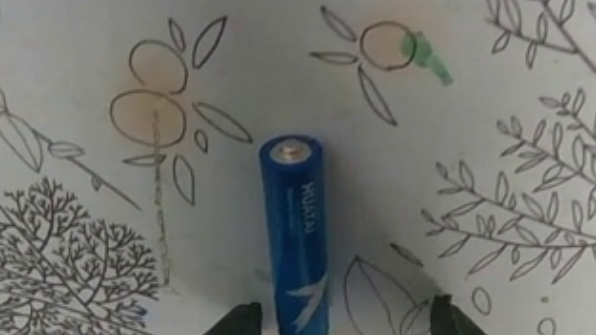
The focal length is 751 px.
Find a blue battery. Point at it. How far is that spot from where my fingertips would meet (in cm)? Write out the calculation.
Where the fingertips would meet: pixel (346, 320), depth ~ 14.9 cm
Blue battery: pixel (296, 239), depth ~ 13.0 cm
Forward = object depth - fingertip depth = 13.0 - 14.9 = -1.9 cm
Right of the fingertips ~ -0.8 cm
Down from the fingertips ~ -1.6 cm
Distance = sqrt(forward**2 + right**2 + down**2) = sqrt((-1.9)**2 + (-0.8)**2 + (-1.6)**2) = 2.6 cm
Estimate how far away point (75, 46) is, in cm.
11.7
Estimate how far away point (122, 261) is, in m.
0.146
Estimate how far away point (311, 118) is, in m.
0.122
